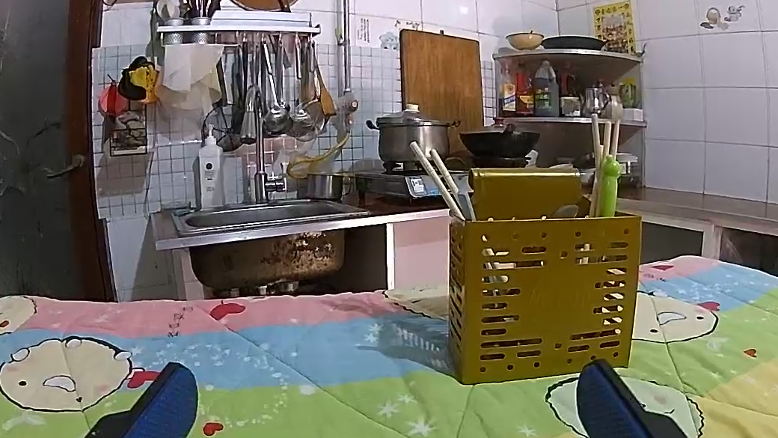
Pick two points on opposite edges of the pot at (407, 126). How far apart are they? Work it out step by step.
Actual size ≈ 23.3 cm
Edge pixels: (379, 134), (449, 134)
Size in pixels = 449 - 379 = 70 px
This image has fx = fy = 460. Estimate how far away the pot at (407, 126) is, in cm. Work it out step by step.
Depth = focal length * actual size / size in pixels = 460 * 23.3 / 70 = 153.1 cm
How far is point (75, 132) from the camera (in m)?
1.297
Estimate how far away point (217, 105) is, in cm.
148.6
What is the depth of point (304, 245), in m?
1.226
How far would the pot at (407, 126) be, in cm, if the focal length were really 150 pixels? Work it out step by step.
Depth = focal length * actual size / size in pixels = 150 * 23.3 / 70 = 49.9 cm
